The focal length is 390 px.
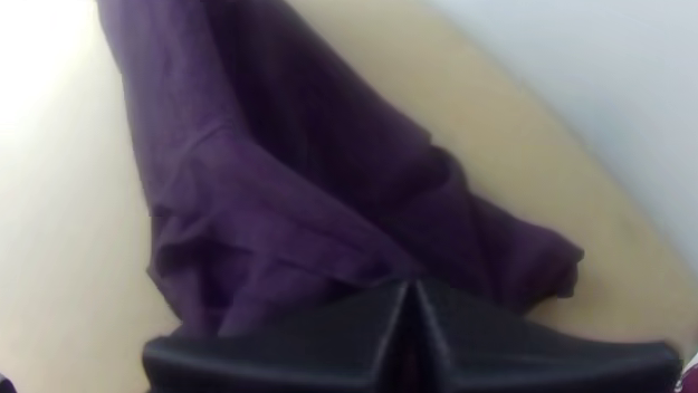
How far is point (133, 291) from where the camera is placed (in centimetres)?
22.0

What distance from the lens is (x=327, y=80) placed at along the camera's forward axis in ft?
0.960

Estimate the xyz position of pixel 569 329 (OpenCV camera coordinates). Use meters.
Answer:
(0.175, 0.112, 0.263)

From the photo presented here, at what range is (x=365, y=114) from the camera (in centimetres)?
27.7

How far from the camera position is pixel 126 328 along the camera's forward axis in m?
0.208

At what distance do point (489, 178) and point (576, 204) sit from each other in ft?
0.335

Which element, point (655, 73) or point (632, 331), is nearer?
point (632, 331)

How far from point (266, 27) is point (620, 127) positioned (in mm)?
454

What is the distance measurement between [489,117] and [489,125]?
11mm

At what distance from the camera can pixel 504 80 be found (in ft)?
1.308

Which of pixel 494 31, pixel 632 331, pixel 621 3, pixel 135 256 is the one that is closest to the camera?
pixel 135 256

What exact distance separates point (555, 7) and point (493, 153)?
255 millimetres

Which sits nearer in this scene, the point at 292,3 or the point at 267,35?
the point at 267,35

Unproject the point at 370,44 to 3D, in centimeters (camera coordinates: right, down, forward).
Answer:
(1.8, -15.9, 37.9)

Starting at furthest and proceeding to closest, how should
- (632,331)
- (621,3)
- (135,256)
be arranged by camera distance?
1. (621,3)
2. (632,331)
3. (135,256)

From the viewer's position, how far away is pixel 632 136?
0.405 meters

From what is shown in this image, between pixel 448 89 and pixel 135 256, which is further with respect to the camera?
pixel 448 89

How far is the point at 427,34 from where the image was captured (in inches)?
16.13

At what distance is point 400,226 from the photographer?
22.8 cm

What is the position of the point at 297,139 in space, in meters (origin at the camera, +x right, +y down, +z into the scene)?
(-0.035, -0.039, 0.258)

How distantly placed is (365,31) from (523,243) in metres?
0.280

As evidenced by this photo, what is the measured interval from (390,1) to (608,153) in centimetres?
36.5

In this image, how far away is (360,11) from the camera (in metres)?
0.406
